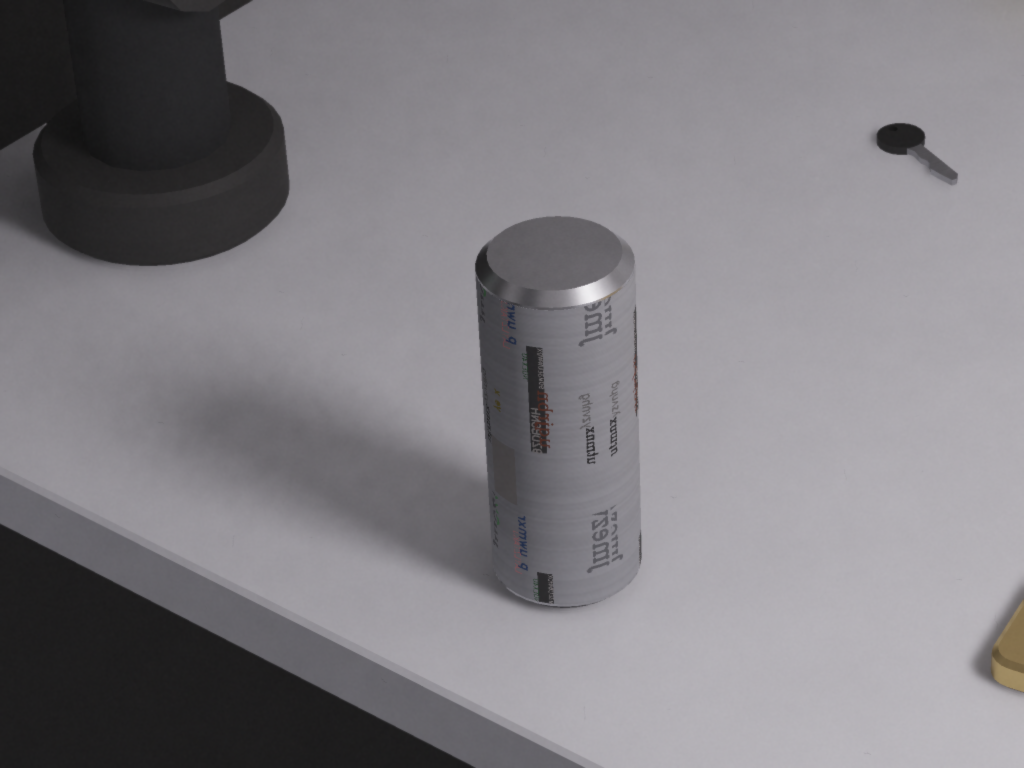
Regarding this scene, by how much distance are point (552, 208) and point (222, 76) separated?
149 millimetres

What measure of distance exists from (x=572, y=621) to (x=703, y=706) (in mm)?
63

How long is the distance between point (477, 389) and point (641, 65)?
0.848ft

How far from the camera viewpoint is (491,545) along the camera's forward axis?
1.065 m

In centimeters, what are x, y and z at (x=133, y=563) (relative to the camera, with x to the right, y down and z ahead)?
(-13.9, 6.6, 108.6)

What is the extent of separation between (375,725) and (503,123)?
52.6cm

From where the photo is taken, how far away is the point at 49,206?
1.232 metres

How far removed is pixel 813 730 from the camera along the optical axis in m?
0.978

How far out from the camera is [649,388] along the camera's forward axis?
113.9cm

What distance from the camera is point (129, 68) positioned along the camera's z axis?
119.1 cm

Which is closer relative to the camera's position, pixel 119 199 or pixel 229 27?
pixel 119 199

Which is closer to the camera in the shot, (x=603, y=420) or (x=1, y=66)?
(x=603, y=420)

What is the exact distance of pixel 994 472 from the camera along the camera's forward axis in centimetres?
108.7

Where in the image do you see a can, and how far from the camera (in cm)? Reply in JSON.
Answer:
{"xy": [561, 409], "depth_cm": 97.9}

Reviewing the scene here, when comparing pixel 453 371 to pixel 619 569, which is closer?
pixel 619 569

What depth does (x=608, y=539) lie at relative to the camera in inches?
40.04

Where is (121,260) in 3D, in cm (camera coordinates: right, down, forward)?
(-16.2, -5.1, 122.0)

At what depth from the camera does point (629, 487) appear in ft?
3.327
